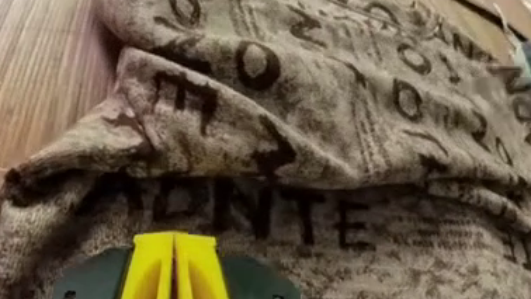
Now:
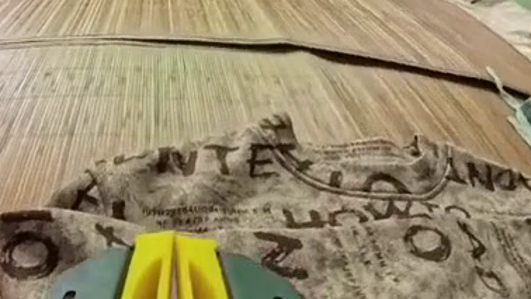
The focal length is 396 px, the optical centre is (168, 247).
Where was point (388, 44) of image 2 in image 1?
out of view
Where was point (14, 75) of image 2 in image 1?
out of view
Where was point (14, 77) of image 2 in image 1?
out of view
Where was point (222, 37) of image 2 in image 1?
out of view
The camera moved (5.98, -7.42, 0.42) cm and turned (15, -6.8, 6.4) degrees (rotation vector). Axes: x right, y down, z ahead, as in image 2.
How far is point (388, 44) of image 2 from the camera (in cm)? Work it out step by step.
Same point in image 1: out of view, so can't triangulate
Depth ≈ 66.7 cm
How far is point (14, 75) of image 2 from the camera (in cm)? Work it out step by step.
Same point in image 1: out of view, so can't triangulate
Depth ≈ 51.3 cm
